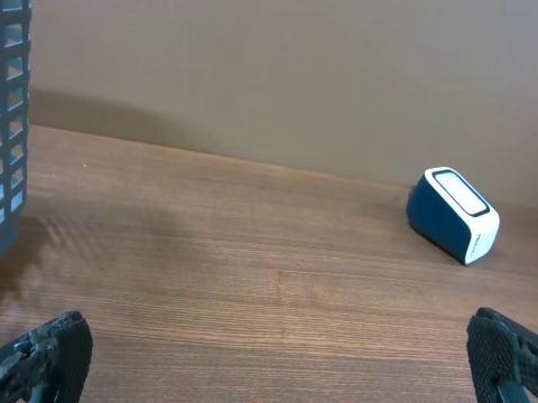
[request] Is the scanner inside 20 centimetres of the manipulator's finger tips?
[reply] No
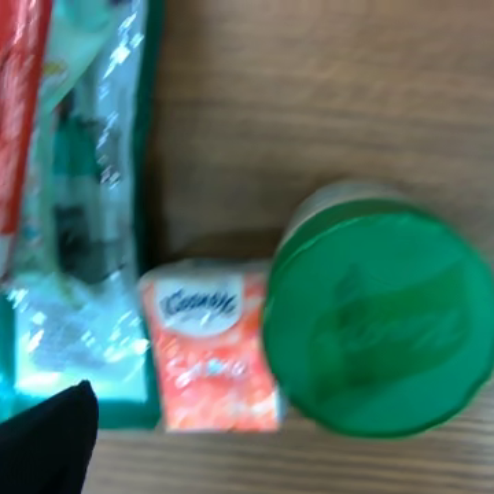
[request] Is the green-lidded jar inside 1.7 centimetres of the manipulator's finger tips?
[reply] No
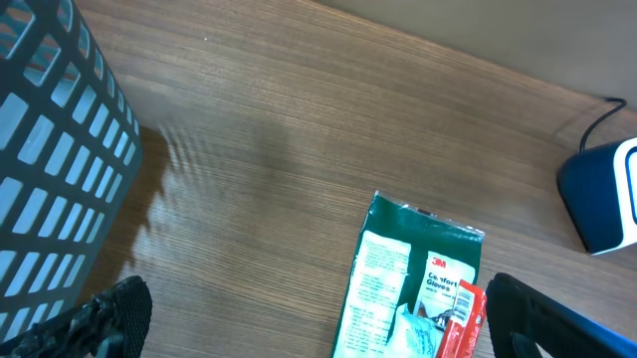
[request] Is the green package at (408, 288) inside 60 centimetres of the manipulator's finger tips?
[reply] Yes
